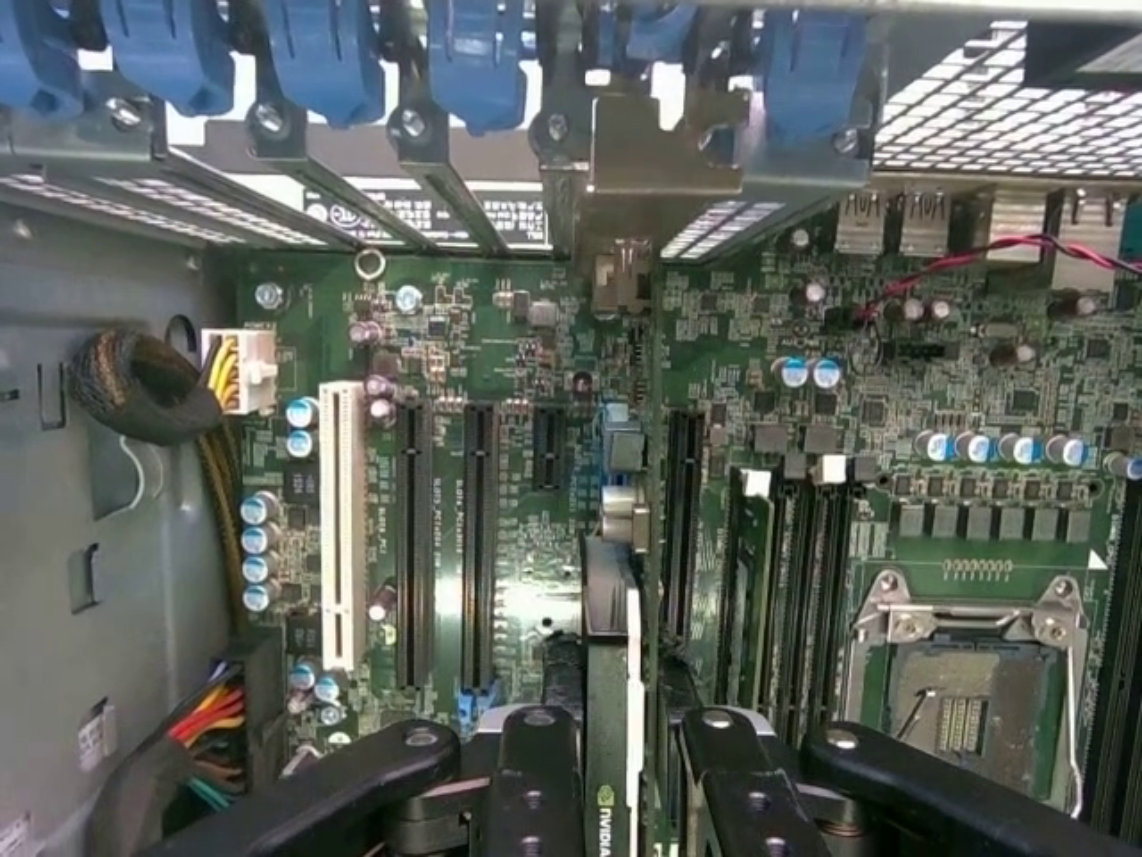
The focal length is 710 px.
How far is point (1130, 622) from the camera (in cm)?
22.0
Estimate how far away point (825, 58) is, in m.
0.084
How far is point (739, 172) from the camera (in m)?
0.100
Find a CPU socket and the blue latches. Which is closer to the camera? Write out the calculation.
CPU socket: pixel (966, 695), depth ~ 22.3 cm
Blue latches: pixel (484, 54), depth ~ 8.5 cm
Depths: 8.5 < 22.3
Answer: blue latches
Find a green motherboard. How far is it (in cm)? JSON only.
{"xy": [839, 484], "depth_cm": 20.6}
